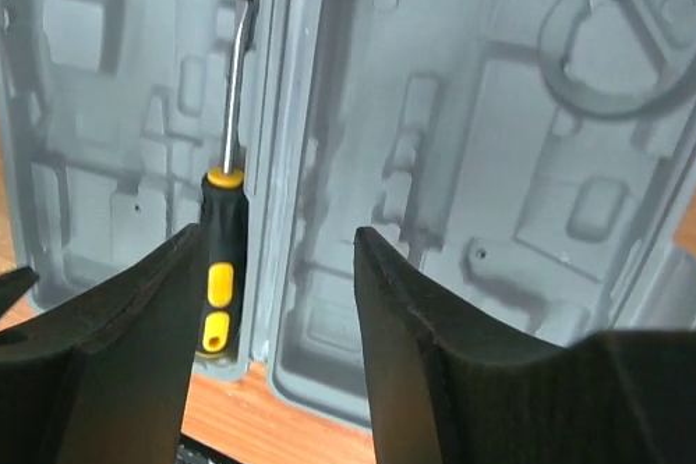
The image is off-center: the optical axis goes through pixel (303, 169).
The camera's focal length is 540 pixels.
(1) What is the vector from the point where the gripper's fingertips close together to the black-and-yellow handle? Camera axes: x right, y down, z forward. Unit: m.
Solution: [-0.023, -0.006, 0.058]
